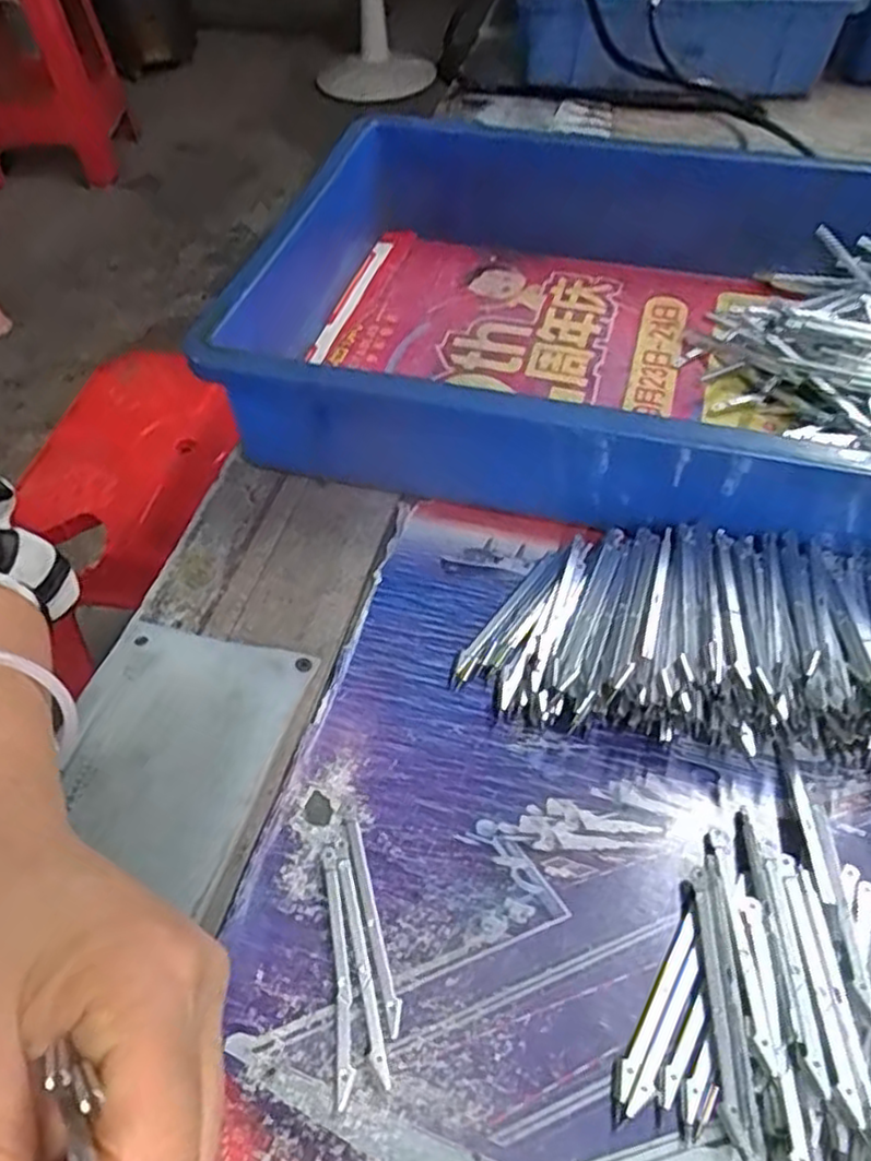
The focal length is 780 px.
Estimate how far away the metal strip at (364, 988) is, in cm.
28.8
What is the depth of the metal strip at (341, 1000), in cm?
28.5
